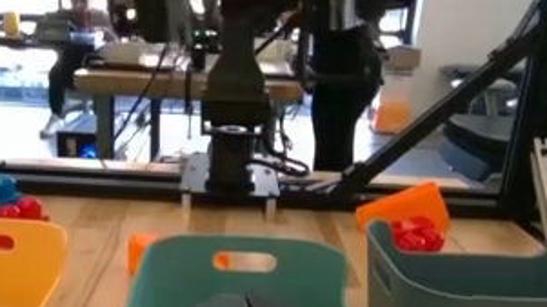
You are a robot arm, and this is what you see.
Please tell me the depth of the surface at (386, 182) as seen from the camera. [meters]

0.826

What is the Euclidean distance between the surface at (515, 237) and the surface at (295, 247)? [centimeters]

40.2

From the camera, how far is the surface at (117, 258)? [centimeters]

57.3

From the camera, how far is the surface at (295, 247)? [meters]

0.449

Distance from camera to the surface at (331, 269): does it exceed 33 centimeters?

yep

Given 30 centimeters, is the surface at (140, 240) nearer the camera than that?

nope

